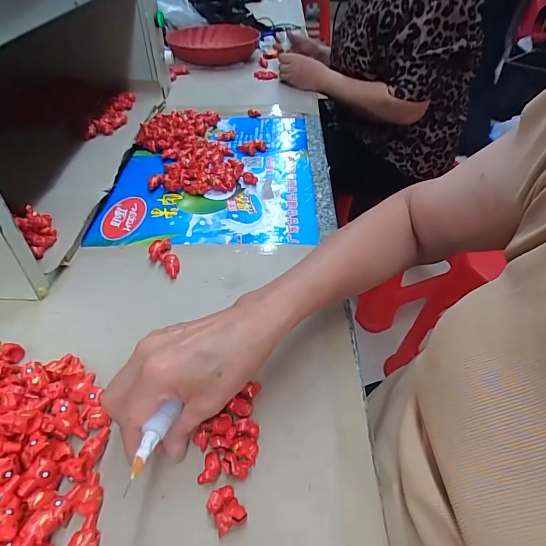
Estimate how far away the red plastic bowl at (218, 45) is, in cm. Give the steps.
Edges: (167, 43), (259, 40)
Actual size ≈ 24.5 cm
Size in the image = √((259 - 167)² + (43 - 40)²) = 92 px
Focal length ≈ 400 px
Depth = focal length · actual size / size in the image = 400 · 24.5 / 92 = 106.5 cm
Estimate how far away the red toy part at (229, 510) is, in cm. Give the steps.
Edges: (215, 489), (234, 527)
Actual size ≈ 2.9 cm
Size in the image = √((234 - 215)² + (527 - 489)²) = 42 px
Depth = focal length · actual size / size in the image = 400 · 2.9 / 42 = 27.6 cm
